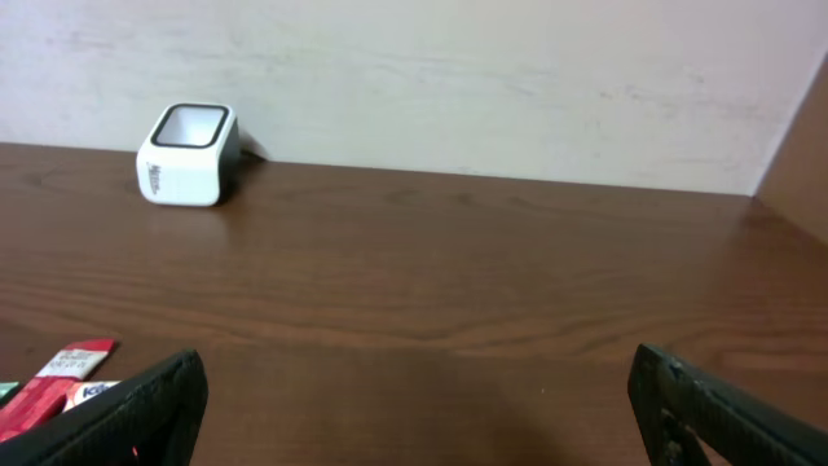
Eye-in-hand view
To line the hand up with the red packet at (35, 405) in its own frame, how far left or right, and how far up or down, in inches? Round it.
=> 9in left / 5in down
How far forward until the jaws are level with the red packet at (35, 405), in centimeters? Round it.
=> approximately 11cm
